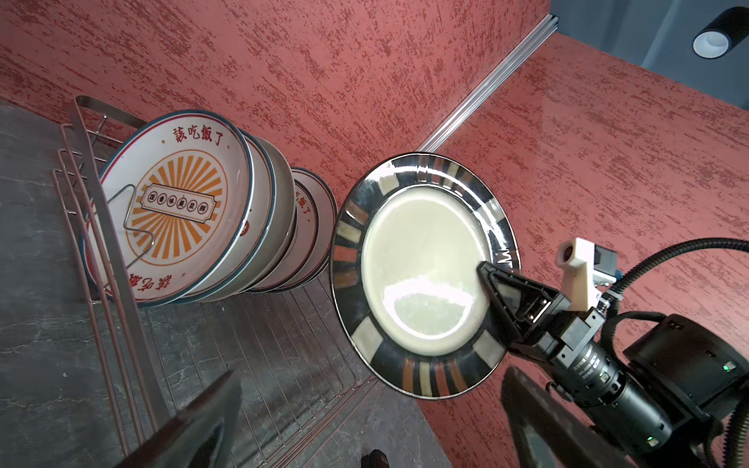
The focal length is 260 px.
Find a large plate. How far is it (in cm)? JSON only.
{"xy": [422, 221], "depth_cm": 28.1}
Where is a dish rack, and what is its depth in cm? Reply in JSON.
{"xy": [274, 337], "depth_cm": 41.9}
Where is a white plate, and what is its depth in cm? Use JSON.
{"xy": [183, 161], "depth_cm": 29.9}
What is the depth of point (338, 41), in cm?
51.1
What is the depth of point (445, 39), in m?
0.640
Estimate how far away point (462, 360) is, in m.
0.261
